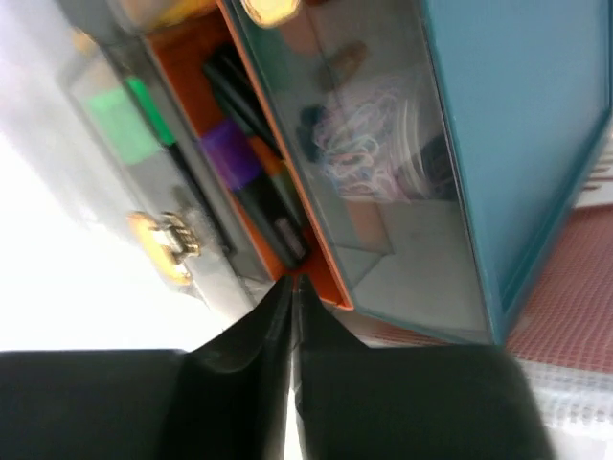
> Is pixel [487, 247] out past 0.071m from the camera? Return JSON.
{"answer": true}
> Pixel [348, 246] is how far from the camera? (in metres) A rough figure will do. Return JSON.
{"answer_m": 0.18}
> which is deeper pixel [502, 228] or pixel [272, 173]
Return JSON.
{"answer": "pixel [272, 173]"}
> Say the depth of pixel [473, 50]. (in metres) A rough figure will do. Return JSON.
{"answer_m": 0.12}
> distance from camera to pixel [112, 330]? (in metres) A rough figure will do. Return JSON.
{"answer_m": 0.27}
